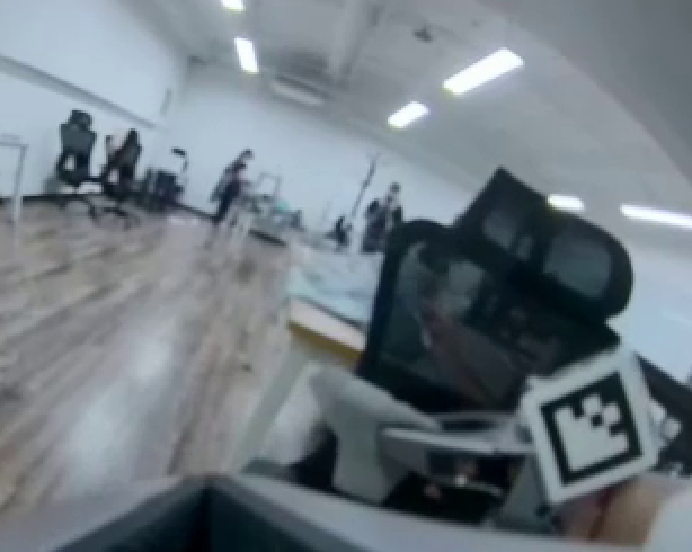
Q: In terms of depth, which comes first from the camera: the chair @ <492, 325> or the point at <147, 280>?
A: The chair @ <492, 325>
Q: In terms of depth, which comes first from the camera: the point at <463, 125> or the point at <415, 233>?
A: The point at <415, 233>
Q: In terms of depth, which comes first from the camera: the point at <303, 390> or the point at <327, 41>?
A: The point at <303, 390>
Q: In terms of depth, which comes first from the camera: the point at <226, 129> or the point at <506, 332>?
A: The point at <506, 332>
